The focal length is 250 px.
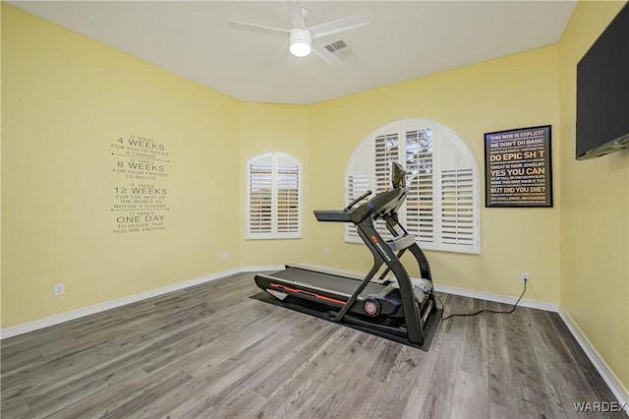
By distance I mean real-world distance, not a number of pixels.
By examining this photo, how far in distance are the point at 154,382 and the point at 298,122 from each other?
13.3 ft

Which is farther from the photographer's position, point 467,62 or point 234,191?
point 234,191

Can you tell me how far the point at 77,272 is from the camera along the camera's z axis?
8.64ft

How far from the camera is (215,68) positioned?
130 inches

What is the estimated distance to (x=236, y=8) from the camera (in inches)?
90.0

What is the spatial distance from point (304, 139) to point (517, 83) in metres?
3.06

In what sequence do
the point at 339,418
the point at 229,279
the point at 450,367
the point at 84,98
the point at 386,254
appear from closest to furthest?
1. the point at 339,418
2. the point at 450,367
3. the point at 386,254
4. the point at 84,98
5. the point at 229,279

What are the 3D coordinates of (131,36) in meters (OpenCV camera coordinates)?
(-1.98, -1.86, 2.69)

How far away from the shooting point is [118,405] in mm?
1495

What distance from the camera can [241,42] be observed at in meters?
2.77

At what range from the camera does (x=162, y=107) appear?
3.34 metres

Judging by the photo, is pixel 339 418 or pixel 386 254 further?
pixel 386 254

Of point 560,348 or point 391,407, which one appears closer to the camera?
point 391,407

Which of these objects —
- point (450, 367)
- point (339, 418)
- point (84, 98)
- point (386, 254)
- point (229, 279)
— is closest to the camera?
point (339, 418)

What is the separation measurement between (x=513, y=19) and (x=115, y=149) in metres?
4.41

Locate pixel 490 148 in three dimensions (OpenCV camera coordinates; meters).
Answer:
(2.14, -0.74, 3.03)

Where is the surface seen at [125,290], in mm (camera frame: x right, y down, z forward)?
(-2261, 969, 2982)

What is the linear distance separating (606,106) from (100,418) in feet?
11.2

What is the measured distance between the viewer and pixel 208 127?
154 inches

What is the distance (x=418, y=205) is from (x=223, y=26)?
10.2 feet

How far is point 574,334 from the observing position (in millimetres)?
2213

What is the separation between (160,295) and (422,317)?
3.16 m

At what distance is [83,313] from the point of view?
266 cm
